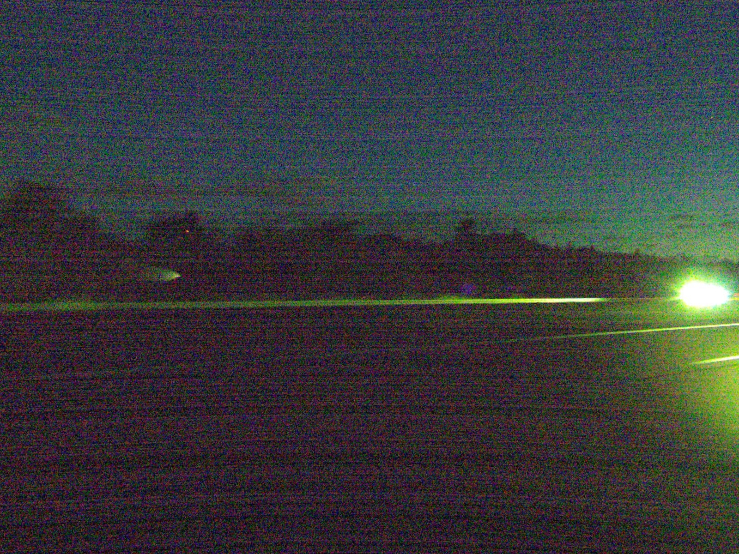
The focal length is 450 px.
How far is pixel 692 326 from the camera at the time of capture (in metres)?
16.8

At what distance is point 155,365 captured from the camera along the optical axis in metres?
7.16

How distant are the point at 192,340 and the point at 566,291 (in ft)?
158

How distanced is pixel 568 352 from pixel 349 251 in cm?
2826

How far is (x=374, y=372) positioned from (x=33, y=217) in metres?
80.6

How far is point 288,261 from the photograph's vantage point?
1353 inches

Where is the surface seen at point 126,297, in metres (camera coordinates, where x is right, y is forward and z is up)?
(-15.02, 27.38, -1.20)

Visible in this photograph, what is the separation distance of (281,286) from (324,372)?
27.6 m

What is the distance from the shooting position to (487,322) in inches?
560

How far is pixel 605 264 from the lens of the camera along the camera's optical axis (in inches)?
2242

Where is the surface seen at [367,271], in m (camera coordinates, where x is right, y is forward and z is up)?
(-0.16, 40.24, 0.45)

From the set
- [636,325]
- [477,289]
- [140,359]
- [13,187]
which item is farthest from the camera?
[13,187]

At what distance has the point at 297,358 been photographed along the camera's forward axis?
822 cm

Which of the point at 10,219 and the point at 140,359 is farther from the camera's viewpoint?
the point at 10,219

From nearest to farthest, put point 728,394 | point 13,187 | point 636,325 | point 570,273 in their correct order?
point 728,394, point 636,325, point 570,273, point 13,187

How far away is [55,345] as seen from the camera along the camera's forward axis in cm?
807

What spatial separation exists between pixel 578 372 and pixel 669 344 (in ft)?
17.9

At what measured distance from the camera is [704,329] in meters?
15.6

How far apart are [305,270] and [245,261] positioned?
4.44 m

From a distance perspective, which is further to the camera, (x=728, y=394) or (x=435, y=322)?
(x=435, y=322)

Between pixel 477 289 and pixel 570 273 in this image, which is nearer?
pixel 477 289

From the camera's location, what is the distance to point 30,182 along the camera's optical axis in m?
68.1

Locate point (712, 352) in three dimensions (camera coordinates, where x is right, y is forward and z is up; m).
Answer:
(7.54, 10.37, -1.61)
